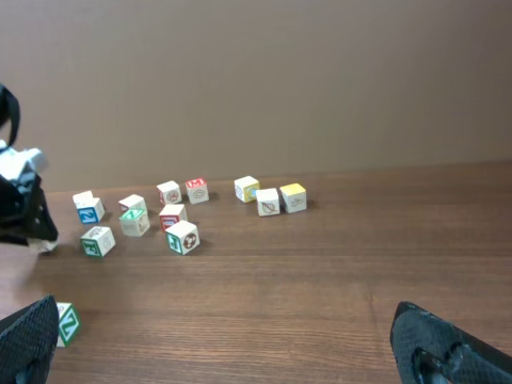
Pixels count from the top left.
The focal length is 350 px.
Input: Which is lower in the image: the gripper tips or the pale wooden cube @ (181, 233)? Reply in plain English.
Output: The gripper tips are lower in the image.
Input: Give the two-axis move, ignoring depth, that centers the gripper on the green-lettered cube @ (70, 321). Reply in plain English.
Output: 153 mm to the left and 186 mm down, then it's aligned.
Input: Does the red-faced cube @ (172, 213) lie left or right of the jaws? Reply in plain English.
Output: Left, I think.
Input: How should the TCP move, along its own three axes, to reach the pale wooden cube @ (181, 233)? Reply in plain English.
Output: The hand-frame displacement from the fingertips to the pale wooden cube @ (181, 233) is 57 mm to the left, 161 mm down and 308 mm forward.
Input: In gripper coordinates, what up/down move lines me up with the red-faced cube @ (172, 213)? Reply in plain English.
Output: The up/down offset of the red-faced cube @ (172, 213) from the tool axis, in the end effector's frame, is 161 mm down.
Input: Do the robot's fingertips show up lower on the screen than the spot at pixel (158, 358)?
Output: No.
